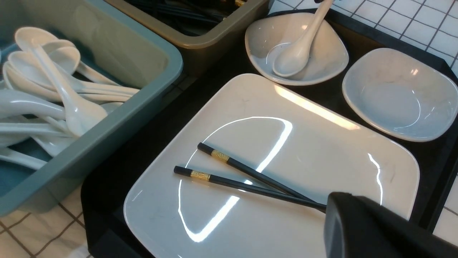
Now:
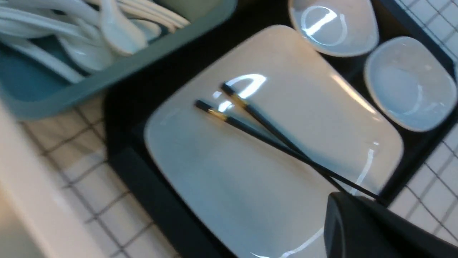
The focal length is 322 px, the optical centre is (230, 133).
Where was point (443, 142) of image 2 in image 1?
out of view
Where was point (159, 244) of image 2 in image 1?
out of view
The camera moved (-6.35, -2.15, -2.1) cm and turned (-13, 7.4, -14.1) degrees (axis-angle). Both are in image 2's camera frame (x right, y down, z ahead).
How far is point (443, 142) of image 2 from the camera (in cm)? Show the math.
Same point in image 1: out of view, so can't triangulate
Depth by eye: about 42.9 cm
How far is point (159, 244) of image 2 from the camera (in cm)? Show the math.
Same point in image 1: out of view, so can't triangulate
Depth by eye: about 29.9 cm
